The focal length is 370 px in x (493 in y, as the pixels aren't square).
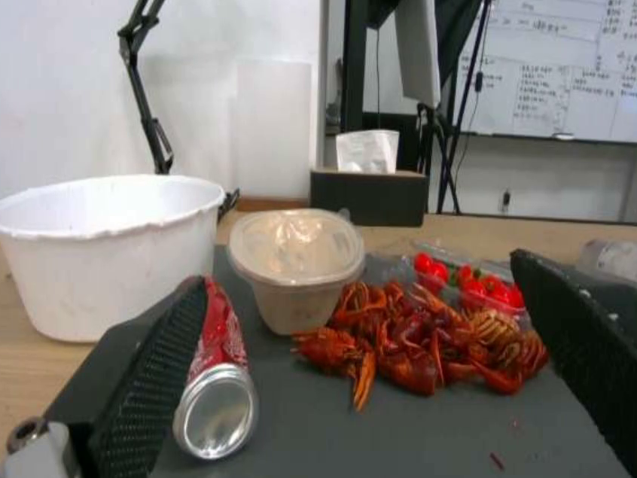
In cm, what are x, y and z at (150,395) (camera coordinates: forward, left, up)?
(8.4, 3.9, -2.7)

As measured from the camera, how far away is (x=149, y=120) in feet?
2.236

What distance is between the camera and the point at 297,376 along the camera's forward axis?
1.074 feet

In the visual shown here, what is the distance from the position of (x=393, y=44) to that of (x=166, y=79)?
1.984 metres

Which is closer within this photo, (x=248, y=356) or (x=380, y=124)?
(x=248, y=356)

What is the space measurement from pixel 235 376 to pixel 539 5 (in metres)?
2.776

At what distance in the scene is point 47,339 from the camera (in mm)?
365

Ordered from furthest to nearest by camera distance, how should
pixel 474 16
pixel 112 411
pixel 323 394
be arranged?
pixel 474 16 → pixel 323 394 → pixel 112 411

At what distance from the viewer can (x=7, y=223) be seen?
0.379 meters

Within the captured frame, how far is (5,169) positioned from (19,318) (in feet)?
2.018

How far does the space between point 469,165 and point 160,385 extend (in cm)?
290.0

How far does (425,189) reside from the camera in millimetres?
721

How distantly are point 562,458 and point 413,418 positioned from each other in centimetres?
10.5

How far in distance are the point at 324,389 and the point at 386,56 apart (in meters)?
2.422

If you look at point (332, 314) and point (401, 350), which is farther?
point (332, 314)

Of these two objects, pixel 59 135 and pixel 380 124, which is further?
pixel 380 124

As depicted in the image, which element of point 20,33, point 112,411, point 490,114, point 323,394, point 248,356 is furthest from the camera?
point 490,114

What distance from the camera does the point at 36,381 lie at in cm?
31.5

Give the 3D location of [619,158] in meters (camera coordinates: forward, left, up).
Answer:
(2.708, -2.278, 0.458)

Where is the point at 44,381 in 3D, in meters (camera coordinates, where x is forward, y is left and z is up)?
(0.316, 0.236, -0.092)

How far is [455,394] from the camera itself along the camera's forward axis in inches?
12.31

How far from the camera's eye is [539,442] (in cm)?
27.0

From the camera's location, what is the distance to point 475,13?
131.6 cm
